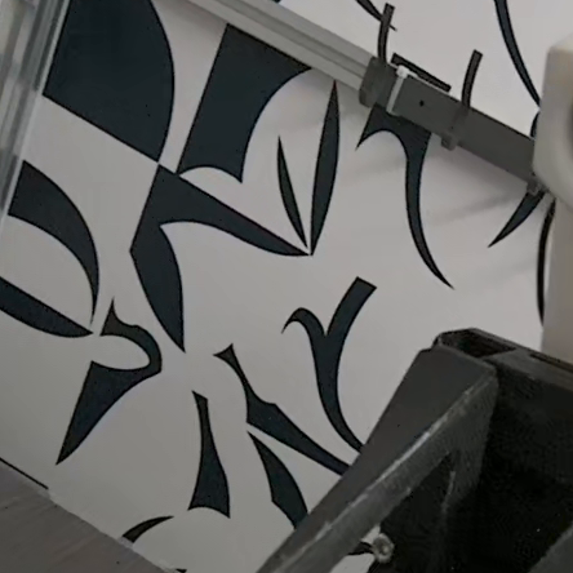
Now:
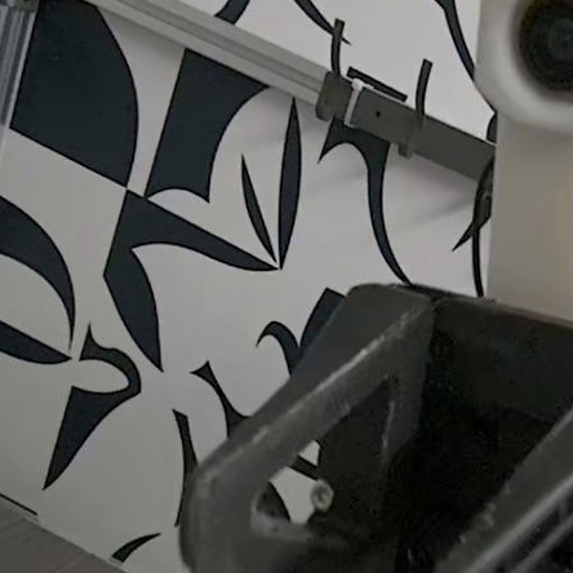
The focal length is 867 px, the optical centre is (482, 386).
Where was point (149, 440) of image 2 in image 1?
[166, 421]
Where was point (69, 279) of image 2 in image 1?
[94, 252]
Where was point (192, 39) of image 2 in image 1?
[235, 15]
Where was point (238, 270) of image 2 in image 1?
[267, 254]
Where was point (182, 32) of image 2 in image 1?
[225, 7]
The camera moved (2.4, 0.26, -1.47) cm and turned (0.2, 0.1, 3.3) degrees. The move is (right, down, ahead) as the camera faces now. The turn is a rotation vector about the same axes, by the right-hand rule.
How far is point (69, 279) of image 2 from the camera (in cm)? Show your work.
In image 1: (94, 252)
Lens distortion: small, but non-square pixels can throw off triangulation
Estimated depth: about 82.6 cm
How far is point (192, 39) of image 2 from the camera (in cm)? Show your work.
In image 1: (235, 15)
Lens distortion: small, but non-square pixels can throw off triangulation
Estimated depth: about 73.5 cm
